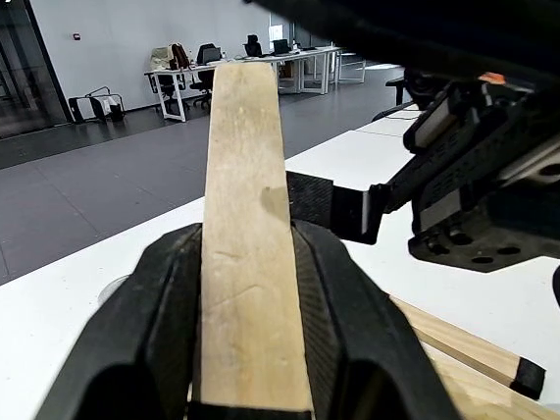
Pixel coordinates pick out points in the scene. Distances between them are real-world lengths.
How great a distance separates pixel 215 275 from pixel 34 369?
306 millimetres

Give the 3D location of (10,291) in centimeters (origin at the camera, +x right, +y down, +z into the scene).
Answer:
(-34.7, 10.5, 36.2)

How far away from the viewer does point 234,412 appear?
66 mm

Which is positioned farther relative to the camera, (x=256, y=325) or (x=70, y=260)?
(x=70, y=260)

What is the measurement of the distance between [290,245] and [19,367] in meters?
0.335

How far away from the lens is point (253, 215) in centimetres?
9.8

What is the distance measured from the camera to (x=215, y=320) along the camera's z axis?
78 millimetres

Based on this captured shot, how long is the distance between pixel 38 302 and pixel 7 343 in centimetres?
6.2

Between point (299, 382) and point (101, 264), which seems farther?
point (101, 264)

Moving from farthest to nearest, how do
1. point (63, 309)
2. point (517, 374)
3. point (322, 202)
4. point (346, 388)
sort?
point (63, 309) → point (517, 374) → point (322, 202) → point (346, 388)

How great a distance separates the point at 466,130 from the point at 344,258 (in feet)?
0.277

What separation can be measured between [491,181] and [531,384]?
21.5 cm

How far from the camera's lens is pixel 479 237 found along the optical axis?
0.325ft

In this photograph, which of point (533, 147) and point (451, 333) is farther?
point (451, 333)

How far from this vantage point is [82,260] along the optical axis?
418 mm

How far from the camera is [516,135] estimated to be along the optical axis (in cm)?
9.0

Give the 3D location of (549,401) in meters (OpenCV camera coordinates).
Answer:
(0.207, 0.147, 0.226)

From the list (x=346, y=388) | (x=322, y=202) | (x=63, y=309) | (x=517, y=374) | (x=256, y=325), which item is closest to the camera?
(x=346, y=388)

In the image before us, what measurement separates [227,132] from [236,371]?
0.084 metres

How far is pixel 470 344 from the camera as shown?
0.800 ft

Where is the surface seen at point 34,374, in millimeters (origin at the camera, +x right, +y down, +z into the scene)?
(-227, 152, 257)

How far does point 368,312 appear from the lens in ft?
0.198

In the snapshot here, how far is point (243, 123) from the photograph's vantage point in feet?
0.390
